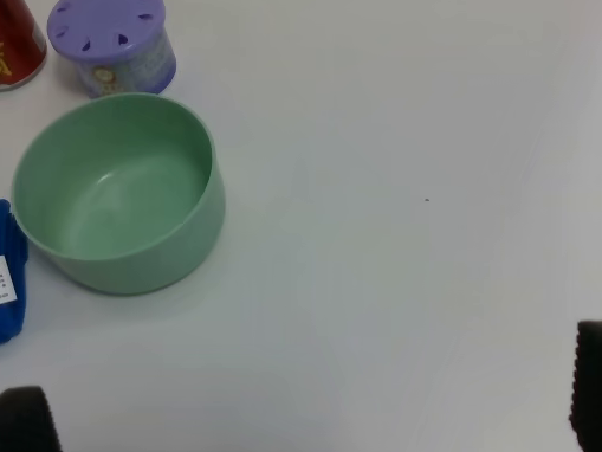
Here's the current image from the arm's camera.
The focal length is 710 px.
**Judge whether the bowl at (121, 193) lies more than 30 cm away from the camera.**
yes

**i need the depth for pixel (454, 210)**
~44.5 cm

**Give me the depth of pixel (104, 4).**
~50.4 cm

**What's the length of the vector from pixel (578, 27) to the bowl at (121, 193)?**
~35.1 cm

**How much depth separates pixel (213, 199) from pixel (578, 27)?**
~10.6 cm

